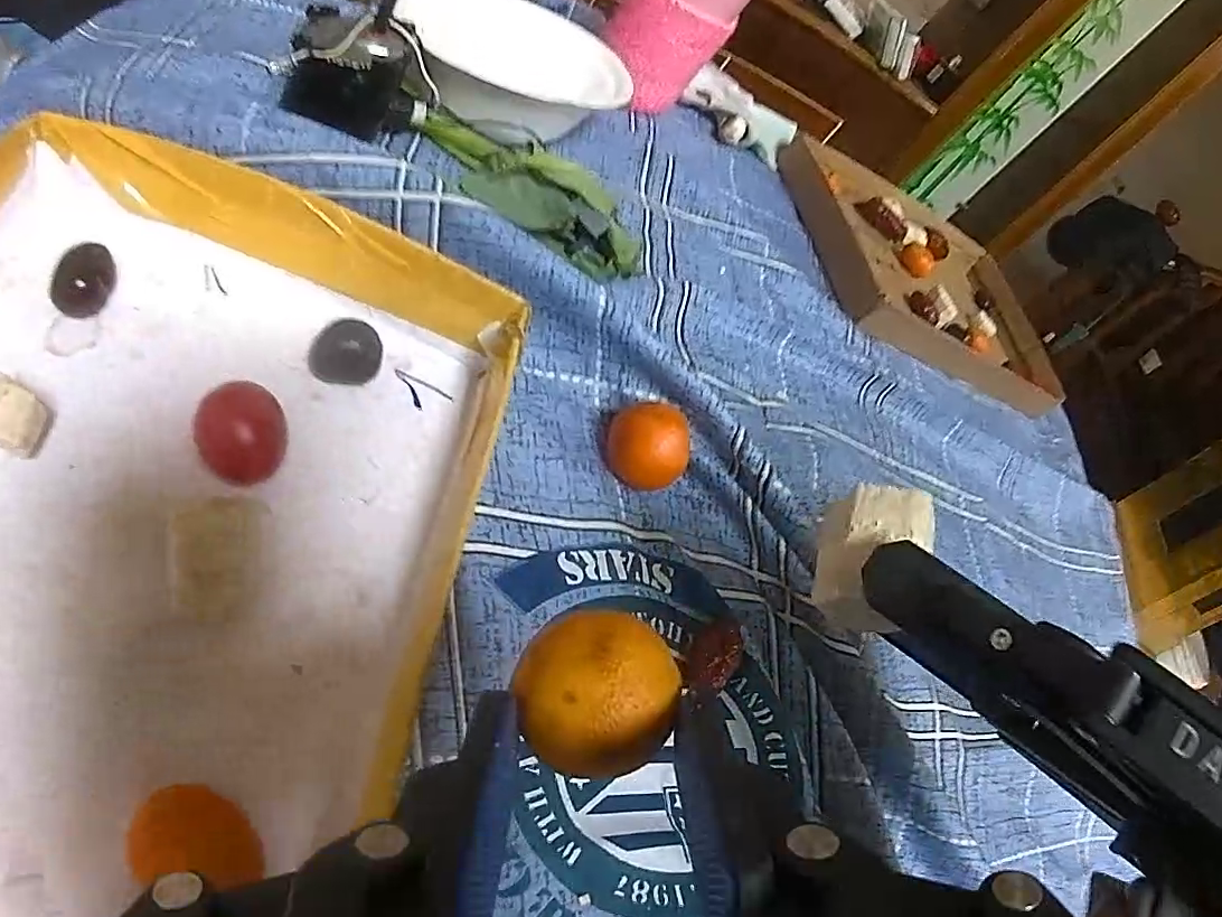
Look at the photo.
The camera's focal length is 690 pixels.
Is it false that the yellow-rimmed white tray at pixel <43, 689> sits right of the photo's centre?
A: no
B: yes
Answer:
B
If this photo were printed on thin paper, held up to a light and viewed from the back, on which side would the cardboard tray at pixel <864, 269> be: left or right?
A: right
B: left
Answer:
B
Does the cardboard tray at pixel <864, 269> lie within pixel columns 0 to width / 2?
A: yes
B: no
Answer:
B
